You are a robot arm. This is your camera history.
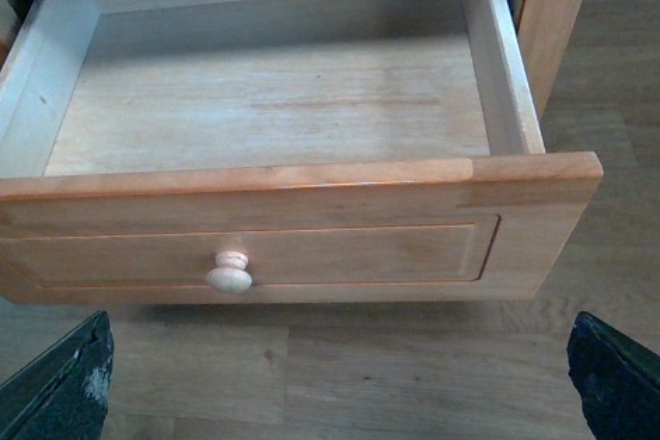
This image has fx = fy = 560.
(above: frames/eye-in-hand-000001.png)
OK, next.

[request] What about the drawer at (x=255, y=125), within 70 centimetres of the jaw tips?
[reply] Yes.
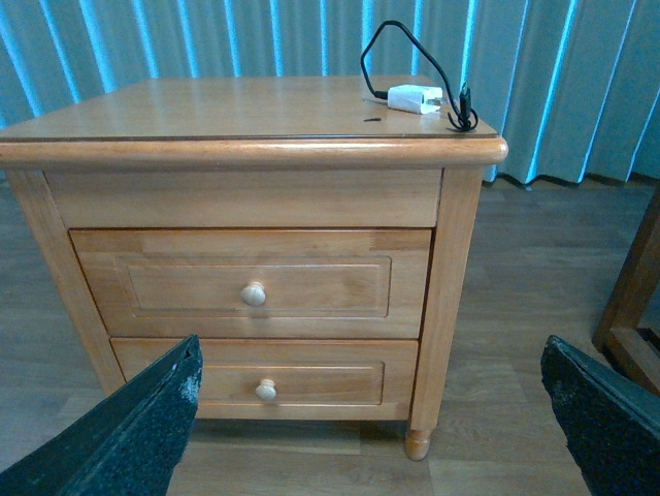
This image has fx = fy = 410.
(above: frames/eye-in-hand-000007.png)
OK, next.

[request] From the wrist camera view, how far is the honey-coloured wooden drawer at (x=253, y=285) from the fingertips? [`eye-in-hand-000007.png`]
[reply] 34.9 centimetres.
